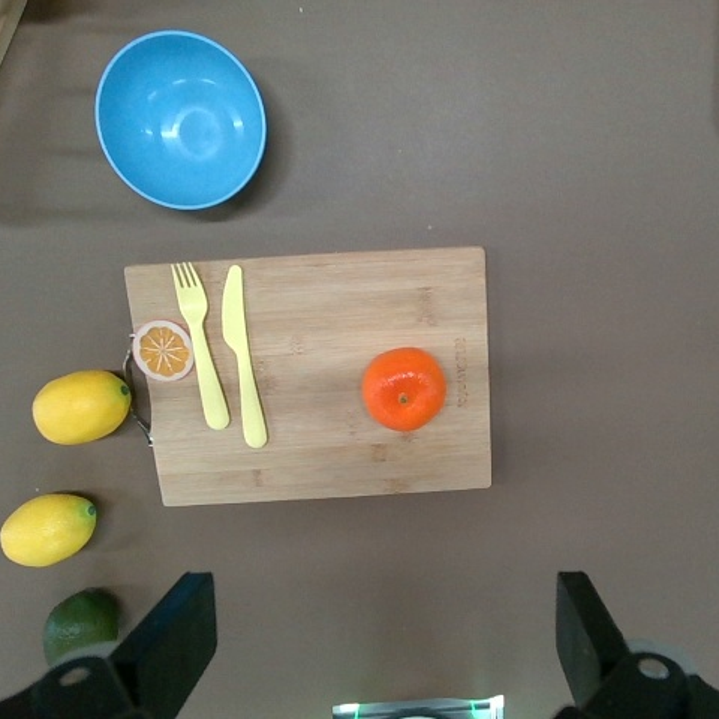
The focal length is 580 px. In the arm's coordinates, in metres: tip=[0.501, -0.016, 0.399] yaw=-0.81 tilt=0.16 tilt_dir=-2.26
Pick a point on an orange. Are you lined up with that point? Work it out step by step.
Orange: at (405, 381)
Where the gripper would land: (404, 328)
Error right in the picture ≈ 0.000 m
Error up in the picture ≈ -0.035 m
Picture right, in the arm's axes = (cos(yaw), sin(yaw)) = (cos(-0.81), sin(-0.81)) = (0.689, -0.724)
Picture up, in the arm's axes = (-sin(yaw), cos(yaw)) = (0.724, 0.689)
Move = error right × picture right + error up × picture up = 0.000 × (0.689, -0.724) + (-0.035) × (0.724, 0.689) = (-0.025, -0.024) m
New position = tip + move = (0.501, -0.016) + (-0.025, -0.024) = (0.476, -0.040) m
Length of the move = √((-0.025)² + (-0.024)²) = 0.035 m
Lined up (within 0.02 m)? 0.035 ≥ 0.02, so no
